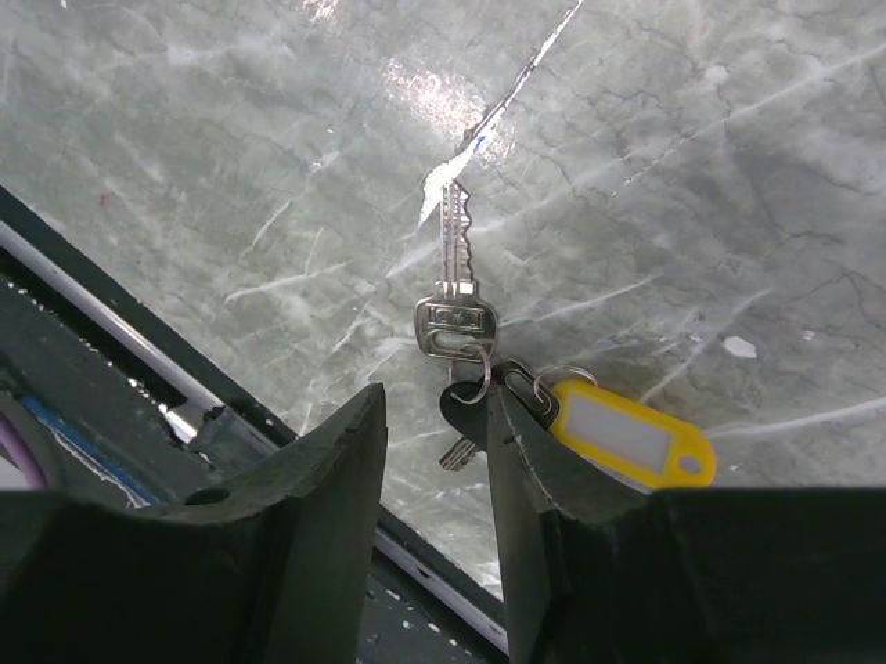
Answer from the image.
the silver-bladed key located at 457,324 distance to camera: 16.2 cm.
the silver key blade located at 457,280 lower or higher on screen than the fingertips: Higher.
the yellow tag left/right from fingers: Right 5.2 cm.
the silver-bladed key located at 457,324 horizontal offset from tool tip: Right 0.6 cm.
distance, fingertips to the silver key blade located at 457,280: 3.4 cm.
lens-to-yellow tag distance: 14.9 cm.
